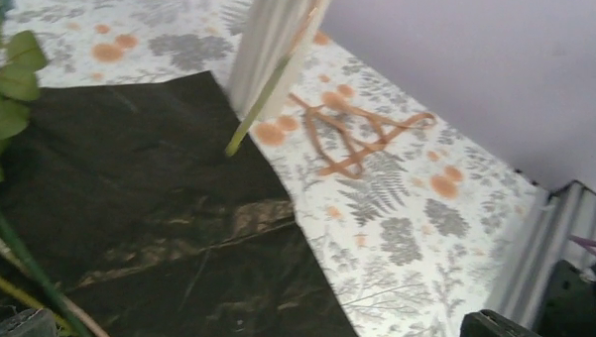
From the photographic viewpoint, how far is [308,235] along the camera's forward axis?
1.532ft

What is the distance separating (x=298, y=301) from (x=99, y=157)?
249mm

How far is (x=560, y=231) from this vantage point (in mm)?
633

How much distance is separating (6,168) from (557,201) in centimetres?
74.8

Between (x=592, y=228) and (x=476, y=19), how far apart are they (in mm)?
357

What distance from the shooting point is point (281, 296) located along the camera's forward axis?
39.9 centimetres

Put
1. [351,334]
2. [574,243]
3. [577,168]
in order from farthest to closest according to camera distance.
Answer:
[577,168] > [574,243] > [351,334]

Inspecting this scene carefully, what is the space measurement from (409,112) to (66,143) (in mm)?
505

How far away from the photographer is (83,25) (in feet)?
1.851

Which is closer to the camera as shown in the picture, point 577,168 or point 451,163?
point 451,163

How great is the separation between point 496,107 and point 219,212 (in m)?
0.544

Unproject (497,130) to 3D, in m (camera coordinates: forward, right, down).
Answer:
(0.773, 0.337, -0.065)

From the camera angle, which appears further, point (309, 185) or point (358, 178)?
point (358, 178)

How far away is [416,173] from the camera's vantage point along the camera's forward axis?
606 millimetres

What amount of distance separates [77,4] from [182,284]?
455 mm

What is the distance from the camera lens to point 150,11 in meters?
0.642

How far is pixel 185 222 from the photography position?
410mm

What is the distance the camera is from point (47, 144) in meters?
0.416

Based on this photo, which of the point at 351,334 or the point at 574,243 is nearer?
the point at 351,334

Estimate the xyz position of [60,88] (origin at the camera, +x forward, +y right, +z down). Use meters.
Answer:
(0.473, -0.276, -0.093)

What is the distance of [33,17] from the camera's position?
1.761ft

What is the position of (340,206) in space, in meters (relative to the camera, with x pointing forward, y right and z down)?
(0.513, 0.048, 0.045)

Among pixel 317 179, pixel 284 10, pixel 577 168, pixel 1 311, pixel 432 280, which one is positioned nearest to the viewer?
pixel 1 311
